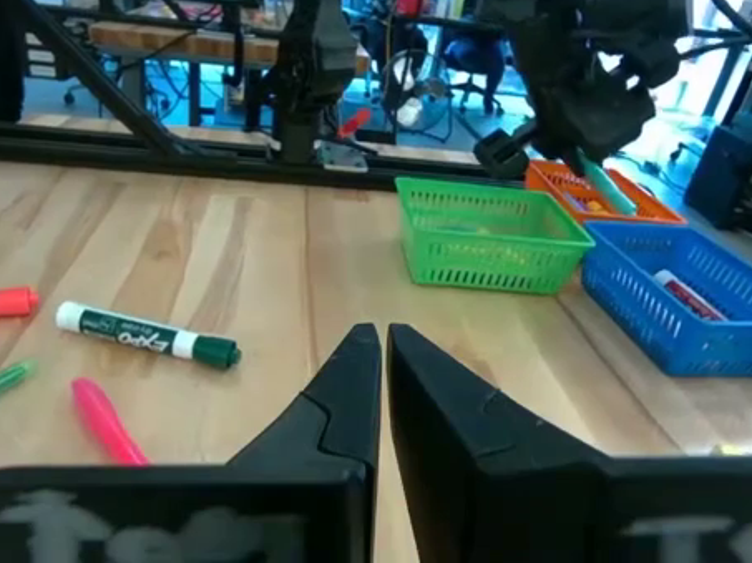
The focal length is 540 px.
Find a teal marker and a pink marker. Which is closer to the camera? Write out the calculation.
Teal marker: pixel (156, 337), depth ≈ 33.2 cm
Pink marker: pixel (95, 406), depth ≈ 28.3 cm
Depths: 28.3 < 33.2
Closer: pink marker
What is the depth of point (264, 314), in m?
0.391
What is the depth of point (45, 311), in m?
0.362
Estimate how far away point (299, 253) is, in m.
0.475
